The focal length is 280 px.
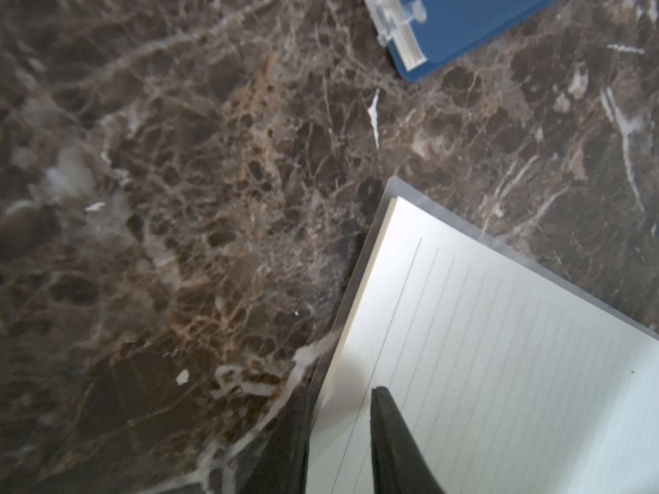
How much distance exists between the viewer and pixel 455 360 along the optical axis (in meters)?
0.115

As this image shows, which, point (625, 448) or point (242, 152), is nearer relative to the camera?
point (242, 152)

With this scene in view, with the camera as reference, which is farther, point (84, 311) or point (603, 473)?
point (603, 473)

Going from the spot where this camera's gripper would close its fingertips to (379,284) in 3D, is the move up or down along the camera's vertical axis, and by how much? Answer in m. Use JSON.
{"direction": "up", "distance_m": 0.037}

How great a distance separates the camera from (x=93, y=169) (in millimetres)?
77

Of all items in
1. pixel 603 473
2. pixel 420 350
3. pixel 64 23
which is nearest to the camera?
pixel 64 23

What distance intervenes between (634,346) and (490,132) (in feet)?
0.502

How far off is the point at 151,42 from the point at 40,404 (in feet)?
0.318

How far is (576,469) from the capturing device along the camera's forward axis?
145mm

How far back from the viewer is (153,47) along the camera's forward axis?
7.8cm

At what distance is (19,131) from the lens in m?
0.072

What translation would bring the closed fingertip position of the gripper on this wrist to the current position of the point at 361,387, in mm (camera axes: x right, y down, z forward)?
(8, -1, 7)

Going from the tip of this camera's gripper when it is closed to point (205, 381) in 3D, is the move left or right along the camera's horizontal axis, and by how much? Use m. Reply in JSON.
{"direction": "left", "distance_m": 0.043}

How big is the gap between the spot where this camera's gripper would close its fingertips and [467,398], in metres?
0.061

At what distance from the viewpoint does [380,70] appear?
0.098 metres

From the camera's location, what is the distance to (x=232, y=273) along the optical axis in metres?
0.089

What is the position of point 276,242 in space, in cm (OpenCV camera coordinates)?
(-1.7, -0.1, 9.2)

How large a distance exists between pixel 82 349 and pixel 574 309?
200mm

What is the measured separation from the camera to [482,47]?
0.109m

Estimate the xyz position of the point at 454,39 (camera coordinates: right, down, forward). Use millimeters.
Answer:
(44, -68, 95)

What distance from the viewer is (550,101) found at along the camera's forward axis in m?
0.122

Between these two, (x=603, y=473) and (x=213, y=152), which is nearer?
(x=213, y=152)

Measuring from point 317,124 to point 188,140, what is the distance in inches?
1.56

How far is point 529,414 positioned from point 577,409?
3.7 cm

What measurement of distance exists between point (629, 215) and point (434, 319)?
0.134 metres

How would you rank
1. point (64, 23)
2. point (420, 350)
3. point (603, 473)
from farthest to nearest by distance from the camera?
1. point (603, 473)
2. point (420, 350)
3. point (64, 23)

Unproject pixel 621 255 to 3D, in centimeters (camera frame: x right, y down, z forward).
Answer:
(16.1, 0.5, 14.6)
